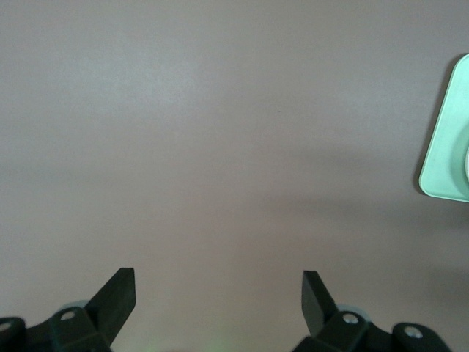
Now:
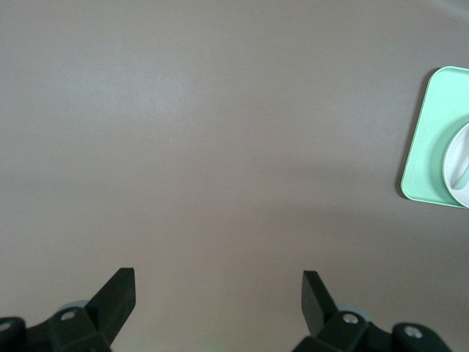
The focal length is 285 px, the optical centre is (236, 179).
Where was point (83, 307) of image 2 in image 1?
on the gripper
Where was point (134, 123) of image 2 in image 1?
[138, 115]
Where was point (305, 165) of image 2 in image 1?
[317, 159]
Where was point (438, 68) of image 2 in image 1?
[465, 54]
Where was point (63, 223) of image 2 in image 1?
[67, 218]
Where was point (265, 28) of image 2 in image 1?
[276, 13]
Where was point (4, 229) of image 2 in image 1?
[8, 224]
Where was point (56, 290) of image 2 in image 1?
[62, 286]
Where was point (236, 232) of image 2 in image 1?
[244, 228]
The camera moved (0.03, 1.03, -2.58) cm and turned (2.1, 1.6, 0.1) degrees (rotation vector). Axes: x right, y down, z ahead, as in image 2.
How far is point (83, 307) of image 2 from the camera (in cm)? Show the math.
In image 1: it moves with the camera, so can't triangulate
Depth ≈ 11.3 cm
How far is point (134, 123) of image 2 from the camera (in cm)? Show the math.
In image 1: (138, 115)
Lens distortion: small
With the camera's turn undone = (138, 115) rotated by (-2.1, -1.6, -0.1) degrees = (130, 125)
Disparity in x = 130 - 134 = -4 px, too small to triangulate
Depth ≈ 56.4 cm
